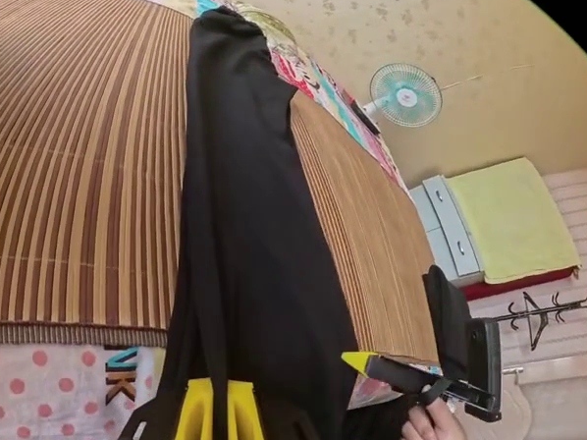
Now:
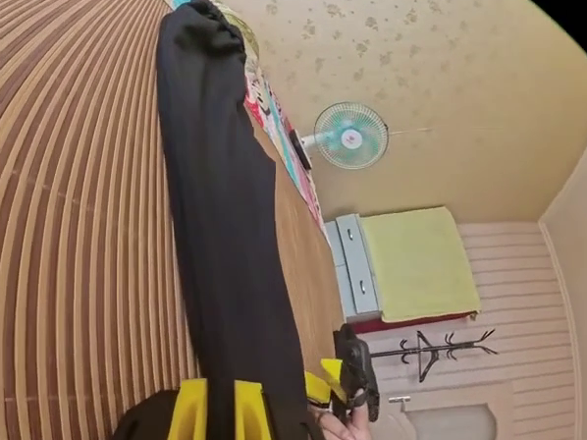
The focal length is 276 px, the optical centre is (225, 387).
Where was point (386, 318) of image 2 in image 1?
[489, 280]
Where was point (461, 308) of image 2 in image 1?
[563, 265]
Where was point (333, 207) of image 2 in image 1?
[416, 171]
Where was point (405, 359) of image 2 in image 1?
[515, 325]
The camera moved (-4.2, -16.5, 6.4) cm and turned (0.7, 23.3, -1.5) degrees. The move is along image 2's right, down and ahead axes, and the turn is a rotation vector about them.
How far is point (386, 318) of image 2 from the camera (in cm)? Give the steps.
Match in image 1: (489, 280)
Lens distortion: too large to triangulate
Estimated depth: about 197.9 cm
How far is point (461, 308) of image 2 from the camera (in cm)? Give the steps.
Match in image 1: (563, 265)
Lens distortion: too large to triangulate
Estimated depth: about 172.2 cm
